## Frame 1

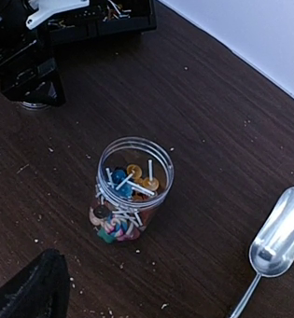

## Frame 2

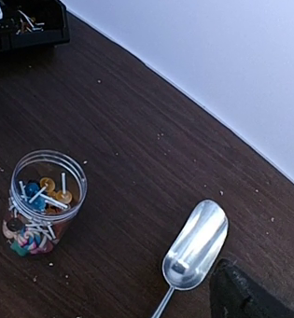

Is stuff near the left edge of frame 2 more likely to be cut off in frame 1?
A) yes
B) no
B)
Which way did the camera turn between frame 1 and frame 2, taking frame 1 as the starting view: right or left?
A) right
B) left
A)
